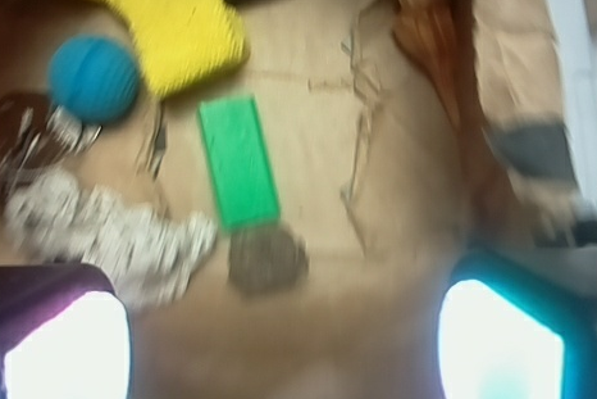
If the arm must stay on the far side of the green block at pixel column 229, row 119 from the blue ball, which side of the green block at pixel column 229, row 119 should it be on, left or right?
right
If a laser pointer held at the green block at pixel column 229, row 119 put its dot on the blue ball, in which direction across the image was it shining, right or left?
left
